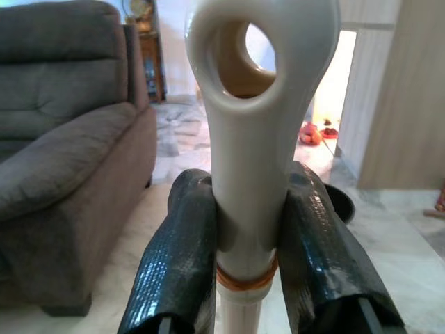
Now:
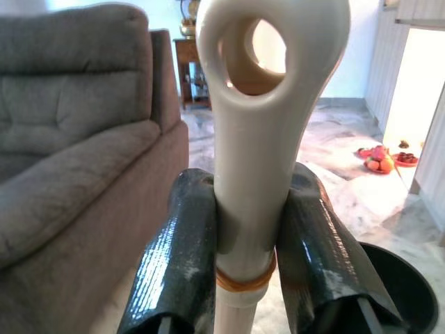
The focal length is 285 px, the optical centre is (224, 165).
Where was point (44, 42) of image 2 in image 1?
[23, 32]
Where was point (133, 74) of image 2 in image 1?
[113, 61]
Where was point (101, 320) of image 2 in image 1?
[102, 276]
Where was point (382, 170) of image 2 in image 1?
[314, 142]
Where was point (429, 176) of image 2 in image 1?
[346, 142]
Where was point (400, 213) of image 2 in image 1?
[329, 171]
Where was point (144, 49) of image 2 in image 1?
[119, 39]
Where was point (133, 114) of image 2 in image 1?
[114, 96]
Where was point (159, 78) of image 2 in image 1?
[131, 66]
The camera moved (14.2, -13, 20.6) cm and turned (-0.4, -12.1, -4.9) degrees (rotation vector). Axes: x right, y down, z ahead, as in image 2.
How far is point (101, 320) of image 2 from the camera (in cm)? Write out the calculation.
In image 1: (102, 276)
Lens distortion: small
Without the rotation = (102, 276) rotated by (0.4, 12.1, 4.9) degrees = (160, 259)
Parallax in y = 259 − 320 = -61 px
Pixels from centre = 259 − 165 = 94 px
Depth = (focal length × move down − pixels from centre × move ahead) ÷ parallax = (285 × (-13) − 94 × 20.6) ÷ (-61) = (-3705 − 1936.4) ÷ (-61) = -5641.4 ÷ (-61) = 92.5 cm
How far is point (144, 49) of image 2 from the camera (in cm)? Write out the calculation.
In image 1: (119, 39)
Lens distortion: small
Without the rotation = (119, 39) rotated by (0.4, 12.1, 4.9) degrees = (194, 37)
Parallax in x = 194 − 144 = 50 px
Pixels from centre = 194 − 224 = -30 px
Depth = (focal length × move right − pixels from centre × move ahead) ÷ parallax = (285 × 14.2 − (-30) × 20.6) ÷ 50 = (4047 − (-618)) ÷ 50 = 4665 ÷ 50 = 93.3 cm
